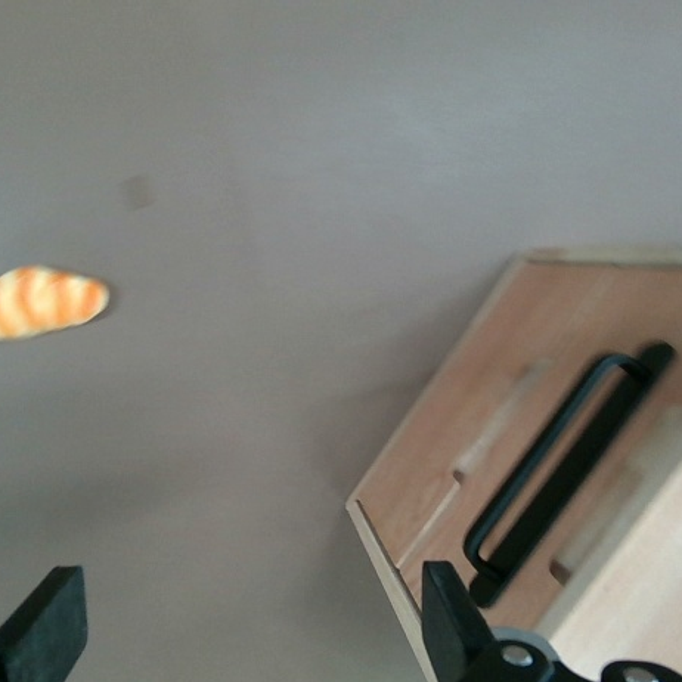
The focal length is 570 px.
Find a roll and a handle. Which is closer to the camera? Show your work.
Roll: pixel (31, 301), depth ≈ 53.3 cm
Handle: pixel (561, 465), depth ≈ 37.0 cm
Compare the depths: 37.0 < 53.3
Closer to the camera: handle
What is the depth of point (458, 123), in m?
0.568
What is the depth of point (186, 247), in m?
0.561
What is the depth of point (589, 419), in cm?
36.9
